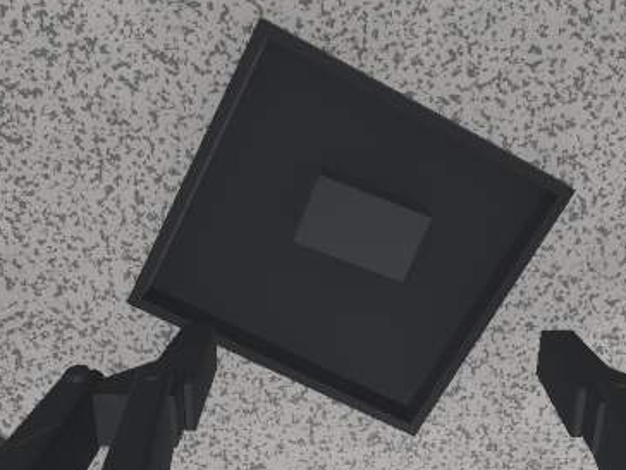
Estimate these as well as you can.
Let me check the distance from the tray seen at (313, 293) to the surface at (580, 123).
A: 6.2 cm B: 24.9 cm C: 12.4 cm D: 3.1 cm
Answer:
C
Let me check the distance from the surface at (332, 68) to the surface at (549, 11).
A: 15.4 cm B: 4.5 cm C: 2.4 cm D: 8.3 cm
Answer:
D
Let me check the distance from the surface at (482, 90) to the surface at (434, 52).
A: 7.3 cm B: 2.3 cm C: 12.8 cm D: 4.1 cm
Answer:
B
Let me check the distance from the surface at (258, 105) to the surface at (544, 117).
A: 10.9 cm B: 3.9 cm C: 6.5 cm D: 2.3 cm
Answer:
A
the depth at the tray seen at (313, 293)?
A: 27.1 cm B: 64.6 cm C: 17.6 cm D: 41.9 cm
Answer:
A
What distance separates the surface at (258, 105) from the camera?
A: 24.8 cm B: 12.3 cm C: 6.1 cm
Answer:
A
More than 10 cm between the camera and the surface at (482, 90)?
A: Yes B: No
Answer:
A
